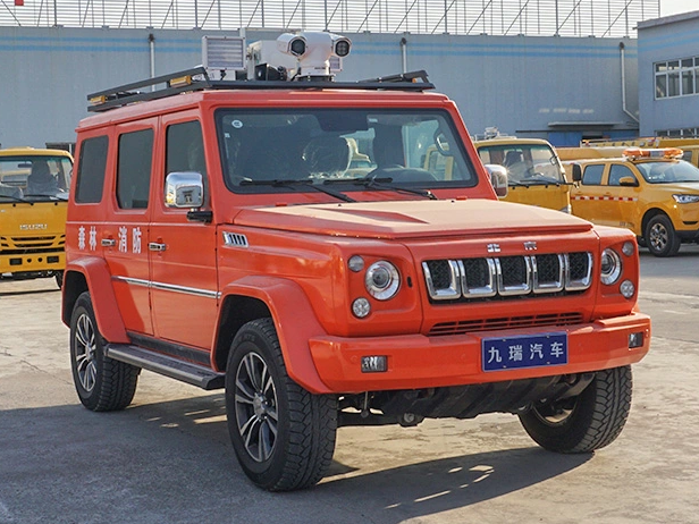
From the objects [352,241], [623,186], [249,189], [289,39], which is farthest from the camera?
[623,186]

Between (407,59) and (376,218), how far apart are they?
4150cm

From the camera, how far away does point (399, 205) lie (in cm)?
670

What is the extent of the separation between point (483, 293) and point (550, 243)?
0.44 m

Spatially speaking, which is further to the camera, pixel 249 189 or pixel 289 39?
pixel 289 39

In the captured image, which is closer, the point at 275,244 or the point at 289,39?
the point at 275,244

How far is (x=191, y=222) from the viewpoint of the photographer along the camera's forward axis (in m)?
7.19

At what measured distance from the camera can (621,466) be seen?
6.57 meters

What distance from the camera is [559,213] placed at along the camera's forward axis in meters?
6.60

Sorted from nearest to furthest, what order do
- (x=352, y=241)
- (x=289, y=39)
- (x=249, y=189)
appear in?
(x=352, y=241) → (x=249, y=189) → (x=289, y=39)

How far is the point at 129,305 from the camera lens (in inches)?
327

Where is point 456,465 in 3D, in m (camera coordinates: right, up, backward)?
(0.57, -1.09, -6.72)

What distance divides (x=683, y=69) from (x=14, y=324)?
124 feet

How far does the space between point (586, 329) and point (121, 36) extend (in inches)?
1512

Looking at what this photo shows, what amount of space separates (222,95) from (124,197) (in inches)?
58.8

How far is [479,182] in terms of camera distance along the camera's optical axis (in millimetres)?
7540

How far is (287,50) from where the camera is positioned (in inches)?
327

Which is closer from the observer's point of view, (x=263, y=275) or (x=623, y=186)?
(x=263, y=275)

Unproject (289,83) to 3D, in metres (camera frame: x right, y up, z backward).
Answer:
(-0.36, 1.08, -7.52)

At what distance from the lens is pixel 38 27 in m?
41.5

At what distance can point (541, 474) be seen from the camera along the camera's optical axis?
21.2 feet

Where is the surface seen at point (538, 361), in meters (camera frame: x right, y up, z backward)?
(0.89, -0.47, -5.88)

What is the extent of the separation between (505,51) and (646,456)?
142ft
